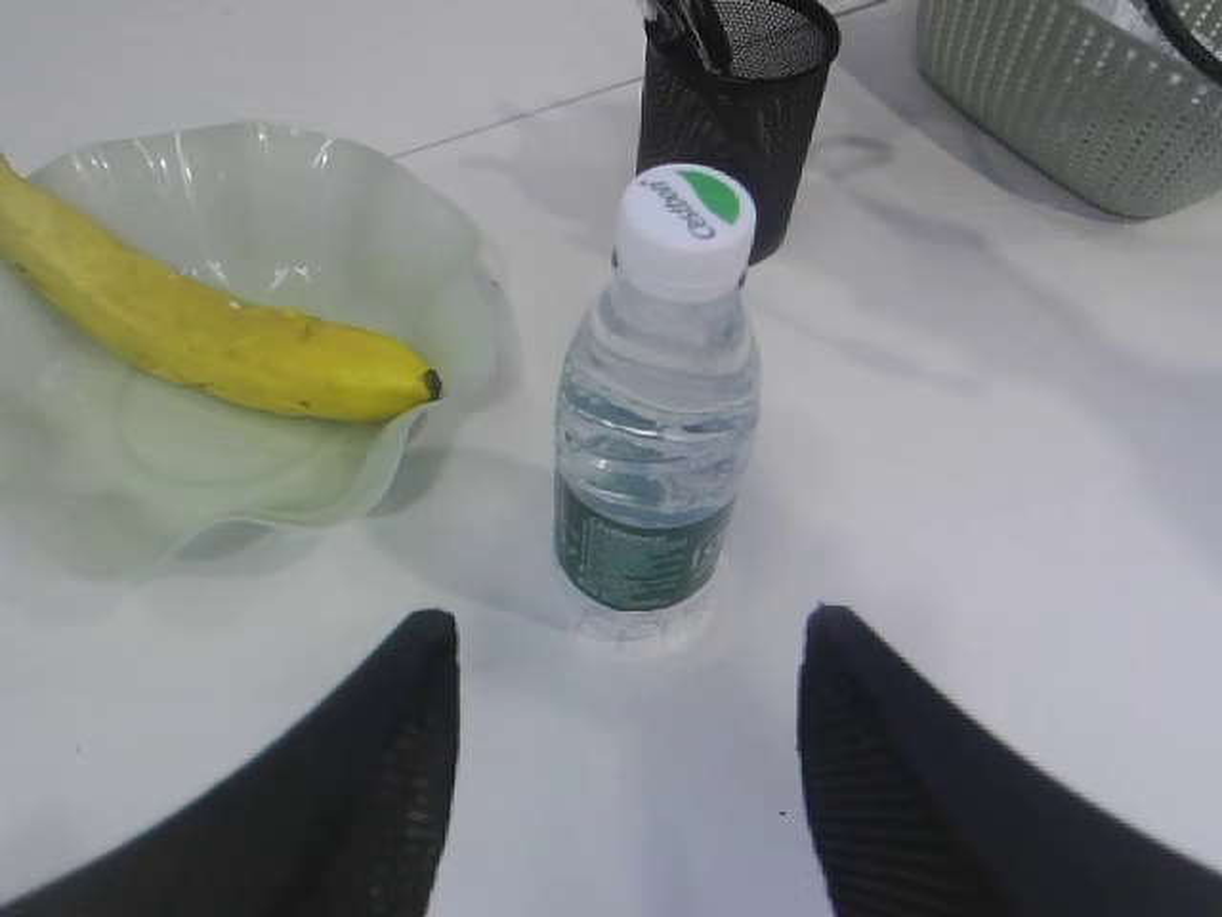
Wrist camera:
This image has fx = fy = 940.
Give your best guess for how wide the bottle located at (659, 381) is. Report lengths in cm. about 5.5 cm
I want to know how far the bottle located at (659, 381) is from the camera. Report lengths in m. about 0.238 m
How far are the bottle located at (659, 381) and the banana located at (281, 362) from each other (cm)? about 18.1 cm
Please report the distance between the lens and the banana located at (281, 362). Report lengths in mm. about 355 mm
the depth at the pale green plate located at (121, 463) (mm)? about 368 mm
